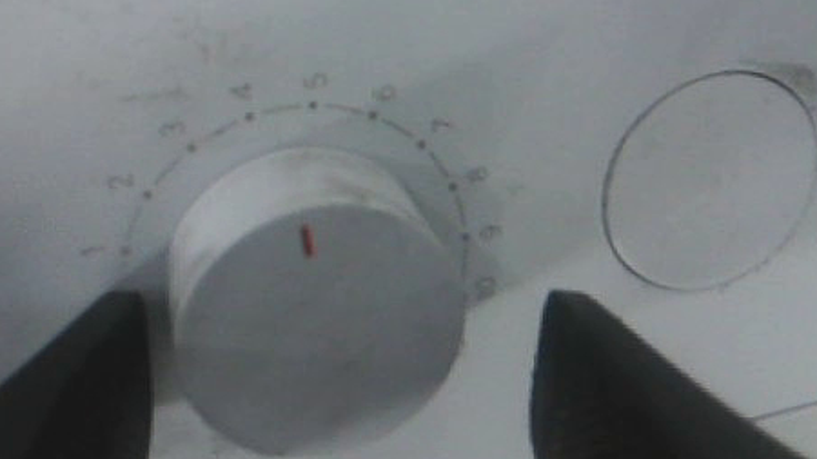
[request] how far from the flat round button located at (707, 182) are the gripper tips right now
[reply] approx. 0.062 meters
